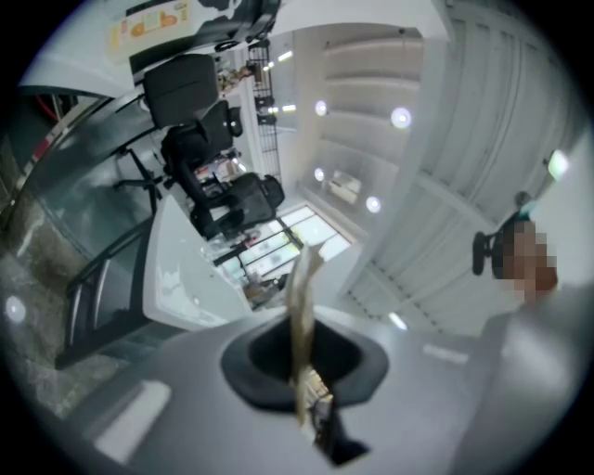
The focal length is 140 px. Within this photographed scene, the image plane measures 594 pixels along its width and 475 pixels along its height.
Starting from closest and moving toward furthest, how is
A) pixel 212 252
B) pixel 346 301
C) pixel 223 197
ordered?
pixel 212 252 < pixel 223 197 < pixel 346 301

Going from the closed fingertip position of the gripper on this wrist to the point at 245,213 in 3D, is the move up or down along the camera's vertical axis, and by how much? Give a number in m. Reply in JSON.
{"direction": "up", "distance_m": 0.259}

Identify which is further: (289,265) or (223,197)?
(289,265)

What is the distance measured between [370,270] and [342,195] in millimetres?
4057

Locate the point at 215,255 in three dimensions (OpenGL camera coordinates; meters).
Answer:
(-0.362, -0.081, -0.556)

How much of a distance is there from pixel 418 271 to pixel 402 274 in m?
0.33

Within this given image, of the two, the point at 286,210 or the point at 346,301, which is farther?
the point at 286,210

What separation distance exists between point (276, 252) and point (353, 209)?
12.178 feet

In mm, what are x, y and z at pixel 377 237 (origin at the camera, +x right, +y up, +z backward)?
(1216, -15, -1998)

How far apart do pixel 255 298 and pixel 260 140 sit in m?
5.54

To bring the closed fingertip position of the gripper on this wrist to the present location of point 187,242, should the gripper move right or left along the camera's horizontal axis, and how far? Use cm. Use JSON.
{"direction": "left", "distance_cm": 38.5}

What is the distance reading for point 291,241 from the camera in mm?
5502

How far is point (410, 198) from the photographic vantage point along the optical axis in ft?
4.54

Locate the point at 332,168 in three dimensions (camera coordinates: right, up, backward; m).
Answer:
(1.562, 3.160, -5.945)

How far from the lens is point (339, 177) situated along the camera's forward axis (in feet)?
17.38

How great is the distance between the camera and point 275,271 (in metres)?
4.76

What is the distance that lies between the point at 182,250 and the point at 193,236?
10.5cm

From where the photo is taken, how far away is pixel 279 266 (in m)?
4.86

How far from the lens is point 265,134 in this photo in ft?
15.81

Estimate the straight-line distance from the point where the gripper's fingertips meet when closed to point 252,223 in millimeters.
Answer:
1170

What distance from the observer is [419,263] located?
172.6 cm

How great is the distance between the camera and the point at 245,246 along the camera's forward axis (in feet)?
2.10

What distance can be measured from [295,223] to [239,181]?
493.6cm

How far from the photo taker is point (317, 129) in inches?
205.49

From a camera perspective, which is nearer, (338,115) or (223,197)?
(223,197)

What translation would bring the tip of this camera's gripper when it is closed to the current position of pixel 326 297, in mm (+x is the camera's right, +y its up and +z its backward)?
(812, -1750, -3821)

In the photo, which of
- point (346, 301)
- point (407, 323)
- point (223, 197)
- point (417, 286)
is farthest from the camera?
point (346, 301)
